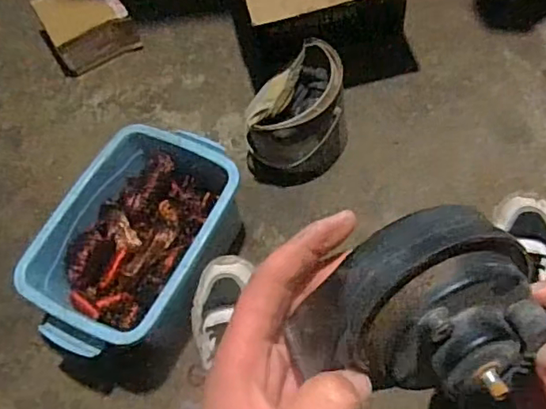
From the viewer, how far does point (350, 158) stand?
0.900m

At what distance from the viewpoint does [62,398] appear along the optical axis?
80.4 cm

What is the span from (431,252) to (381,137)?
0.731 meters

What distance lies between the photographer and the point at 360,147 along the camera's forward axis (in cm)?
90.5

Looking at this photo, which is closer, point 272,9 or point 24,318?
point 272,9

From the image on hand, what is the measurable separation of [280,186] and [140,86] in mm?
326

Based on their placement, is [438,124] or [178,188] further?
[438,124]

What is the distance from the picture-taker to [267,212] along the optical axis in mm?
888

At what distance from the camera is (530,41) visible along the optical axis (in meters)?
0.933

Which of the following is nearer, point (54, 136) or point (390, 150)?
point (390, 150)

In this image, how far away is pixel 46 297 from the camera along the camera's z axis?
721 millimetres

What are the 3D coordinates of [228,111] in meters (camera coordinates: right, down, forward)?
(-0.074, -0.161, 0.964)

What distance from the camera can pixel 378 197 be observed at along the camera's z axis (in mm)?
863

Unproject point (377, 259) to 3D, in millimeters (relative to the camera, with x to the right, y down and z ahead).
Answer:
(39, 20, 205)

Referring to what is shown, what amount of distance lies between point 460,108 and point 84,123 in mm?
642

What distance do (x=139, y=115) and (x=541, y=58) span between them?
707 millimetres

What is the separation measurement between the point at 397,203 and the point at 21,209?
60.1cm

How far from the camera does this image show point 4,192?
960 millimetres

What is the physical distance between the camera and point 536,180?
83.0cm

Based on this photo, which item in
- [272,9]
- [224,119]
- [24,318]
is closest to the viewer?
[272,9]

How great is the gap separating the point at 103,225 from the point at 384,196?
412 mm

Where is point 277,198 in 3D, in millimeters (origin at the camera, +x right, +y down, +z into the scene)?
(10, -10, 896)

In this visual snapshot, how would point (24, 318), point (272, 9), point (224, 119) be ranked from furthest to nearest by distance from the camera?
point (224, 119) > point (24, 318) > point (272, 9)
